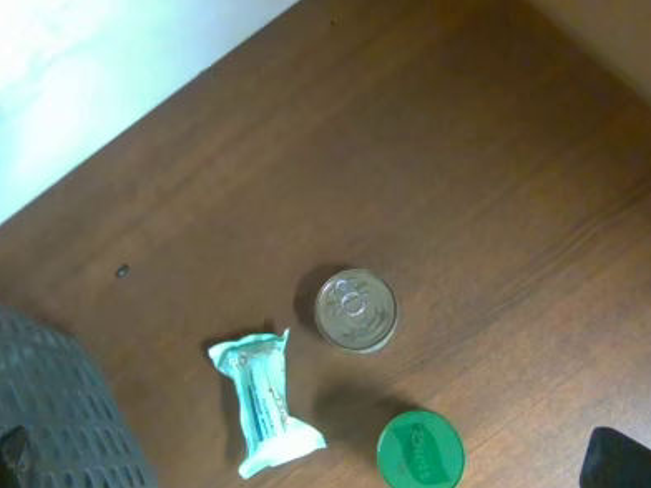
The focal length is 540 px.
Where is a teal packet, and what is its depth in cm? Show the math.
Position in the image: (281, 439)
Edge pixels: (242, 339), (283, 462)
Size in pixels = √((283 - 242)² + (462 - 339)²) = 130 px
Actual size ≈ 11.6 cm
Depth = focal length × actual size / size in pixels = 540 × 11.6 / 130 = 48.2 cm
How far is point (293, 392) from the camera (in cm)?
51.4
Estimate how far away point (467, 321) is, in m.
0.503
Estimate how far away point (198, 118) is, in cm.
61.5
